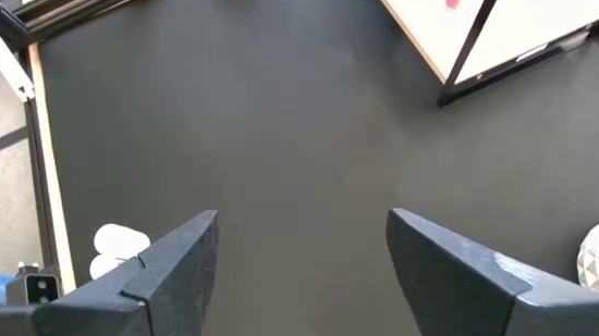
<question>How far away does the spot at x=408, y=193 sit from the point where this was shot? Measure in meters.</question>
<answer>Roughly 0.400m.</answer>
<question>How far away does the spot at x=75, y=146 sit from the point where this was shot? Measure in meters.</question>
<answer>Roughly 0.480m.</answer>
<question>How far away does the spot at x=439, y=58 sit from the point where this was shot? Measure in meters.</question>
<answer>Roughly 0.405m.</answer>
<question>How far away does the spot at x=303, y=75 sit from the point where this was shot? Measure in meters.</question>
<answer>Roughly 0.474m.</answer>
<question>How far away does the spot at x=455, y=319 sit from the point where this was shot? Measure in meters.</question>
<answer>Roughly 0.078m.</answer>
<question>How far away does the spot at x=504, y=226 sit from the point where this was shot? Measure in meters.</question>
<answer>Roughly 0.375m.</answer>
